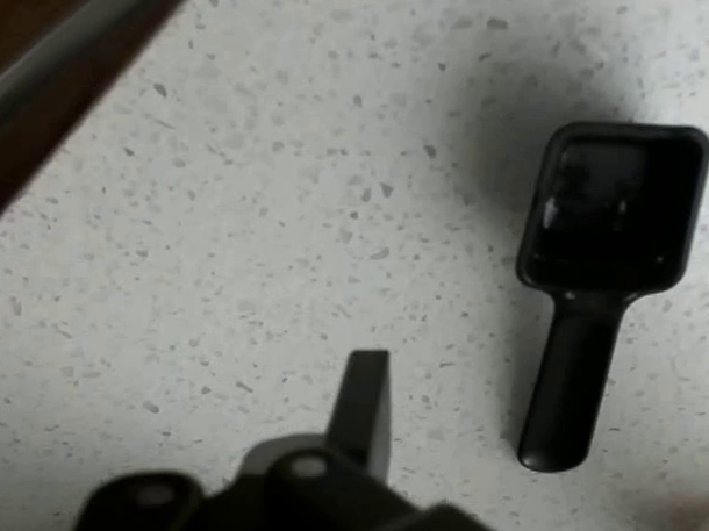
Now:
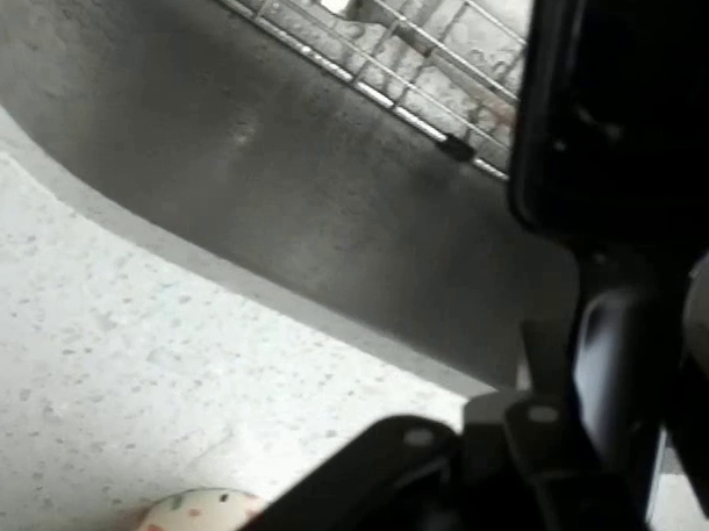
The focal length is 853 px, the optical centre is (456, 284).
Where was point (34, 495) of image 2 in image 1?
[657, 466]
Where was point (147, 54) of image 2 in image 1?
out of view
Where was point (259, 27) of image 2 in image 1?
out of view
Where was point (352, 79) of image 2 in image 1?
out of view
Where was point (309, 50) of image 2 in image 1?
out of view
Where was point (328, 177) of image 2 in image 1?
out of view
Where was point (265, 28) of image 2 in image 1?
out of view
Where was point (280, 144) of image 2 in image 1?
out of view
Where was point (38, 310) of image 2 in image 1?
out of view
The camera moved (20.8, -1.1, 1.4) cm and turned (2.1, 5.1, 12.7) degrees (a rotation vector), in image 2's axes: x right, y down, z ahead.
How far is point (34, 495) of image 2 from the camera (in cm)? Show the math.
Same point in image 1: (657, 466)
Lens distortion: small
Without the rotation = (657, 466) rotated by (-2.1, -5.1, -12.7) degrees = (618, 455)
Disparity in x = 618 − 34 = 584 px
Pixels from centre = 618 − 456 = 162 px
Depth = (focal length × move right − pixels from centre × move ahead) / disparity = (853 × 20.8 − 162 × 1.4) / 584 = (17742.4 − 226.8) / 584 = 17515.6 / 584 = 30.0 cm
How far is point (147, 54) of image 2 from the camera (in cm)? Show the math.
Same point in image 1: out of view, so can't triangulate
Depth by eye ≈ 35.5 cm
